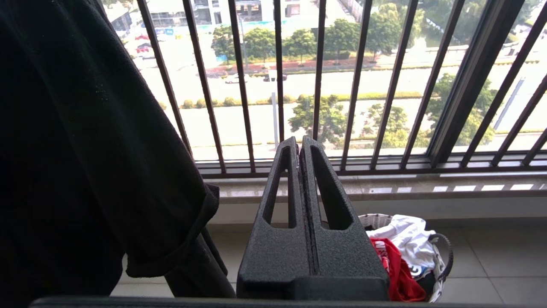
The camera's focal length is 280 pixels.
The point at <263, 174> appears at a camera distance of 1.22 metres.
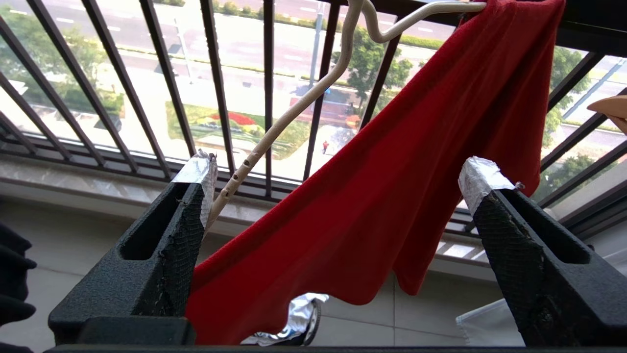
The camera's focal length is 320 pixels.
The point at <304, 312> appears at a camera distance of 0.94 metres.
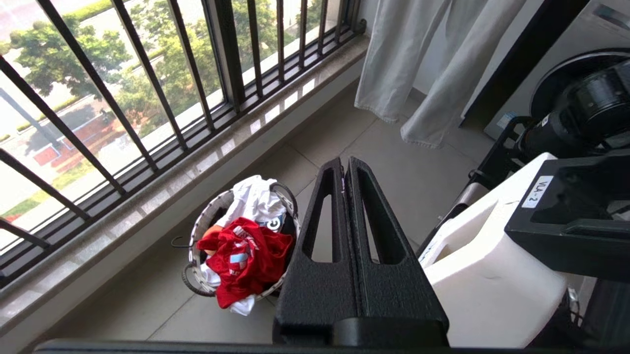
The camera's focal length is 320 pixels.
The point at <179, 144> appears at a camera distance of 1.17 metres.
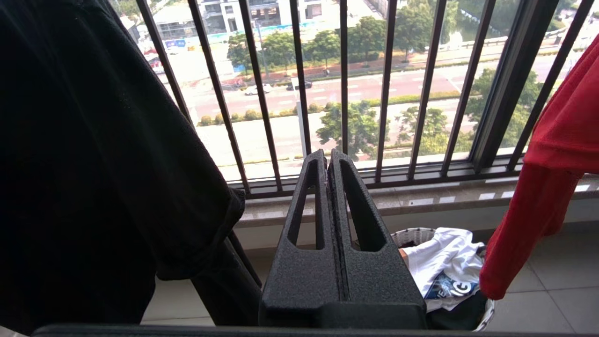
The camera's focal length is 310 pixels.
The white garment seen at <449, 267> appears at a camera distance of 0.91 metres.
